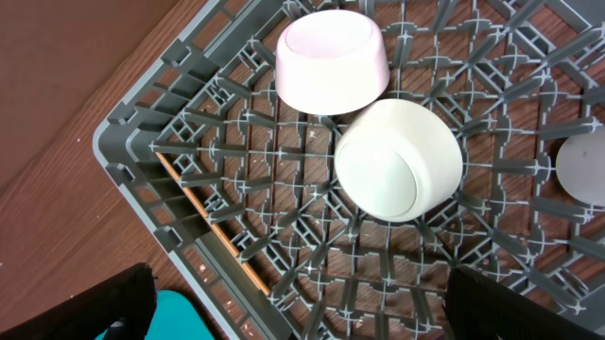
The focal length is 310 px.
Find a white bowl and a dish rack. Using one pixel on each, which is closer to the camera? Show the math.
White bowl: at (398, 156), depth ~ 24.8 cm
Dish rack: at (309, 270), depth ~ 38.5 cm
Compare the depths: 24.8 < 38.5
Answer: white bowl
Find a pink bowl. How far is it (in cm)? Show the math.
Pixel: (333, 64)
Edges: (276, 62), (387, 62)
Span in pixels = 387 - 276 = 111 px
Actual span ~ 10.2 cm
Depth = focal length * actual span / span in pixels = 310 * 10.2 / 111 = 28.5 cm
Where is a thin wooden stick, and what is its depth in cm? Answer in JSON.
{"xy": [250, 273], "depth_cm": 38.5}
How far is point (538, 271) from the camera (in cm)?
32.3
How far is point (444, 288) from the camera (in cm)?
35.6
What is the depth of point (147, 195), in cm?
38.2
